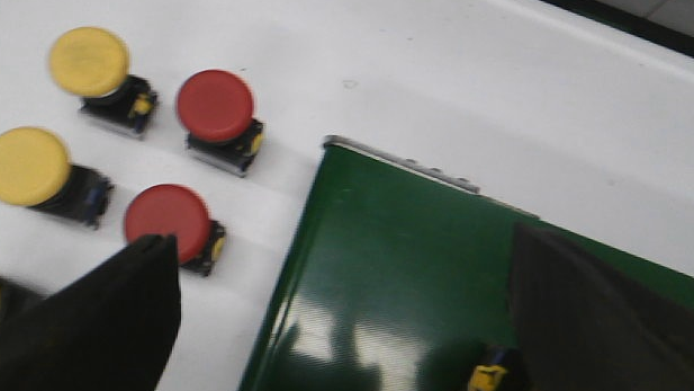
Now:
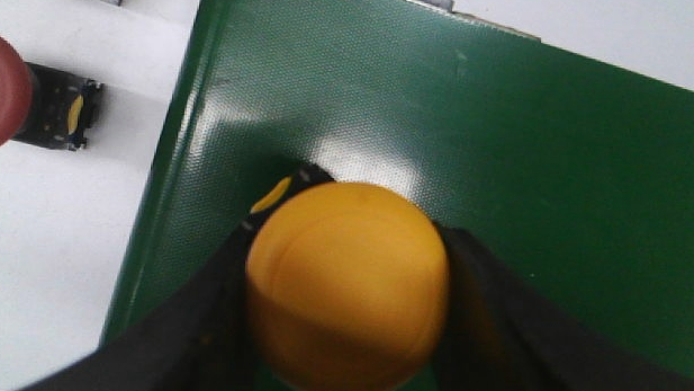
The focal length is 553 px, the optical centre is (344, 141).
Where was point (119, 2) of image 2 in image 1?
[243, 176]
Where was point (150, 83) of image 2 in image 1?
[257, 233]
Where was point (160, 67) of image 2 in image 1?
[264, 222]
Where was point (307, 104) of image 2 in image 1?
[380, 251]
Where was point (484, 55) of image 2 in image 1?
[499, 227]
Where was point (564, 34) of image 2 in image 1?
[559, 218]
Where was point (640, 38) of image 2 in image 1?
[617, 225]
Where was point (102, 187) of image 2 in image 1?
[213, 310]
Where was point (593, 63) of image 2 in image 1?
[574, 238]
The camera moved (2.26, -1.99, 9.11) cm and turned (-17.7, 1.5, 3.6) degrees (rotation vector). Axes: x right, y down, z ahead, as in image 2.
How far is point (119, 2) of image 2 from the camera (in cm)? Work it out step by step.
Match in image 1: (243, 176)
Lens distortion: small
Without the rotation = (243, 176) rotated by (17.7, -1.5, -3.6) degrees = (222, 9)
Disparity in x = 222 - 119 = 103 px
Pixels from centre = 222 - 344 = -122 px
Depth = (focal length * move right - pixels from centre * move ahead) / disparity = (553 * 2.26 - (-122) * 9.11) / 103 = (1249.78 - (-1111.42)) / 103 = 2361.2 / 103 = 22.9 cm
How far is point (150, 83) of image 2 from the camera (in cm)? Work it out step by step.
Match in image 1: (257, 233)
Lens distortion: small
Without the rotation = (257, 233) rotated by (17.7, -1.5, -3.6) degrees = (243, 67)
Disparity in x = 243 - 150 = 93 px
Pixels from centre = 243 - 344 = -101 px
Depth = (focal length * move right - pixels from centre * move ahead) / disparity = (553 * 2.26 - (-101) * 9.11) / 93 = (1249.78 - (-920.11)) / 93 = 2169.89 / 93 = 23.3 cm
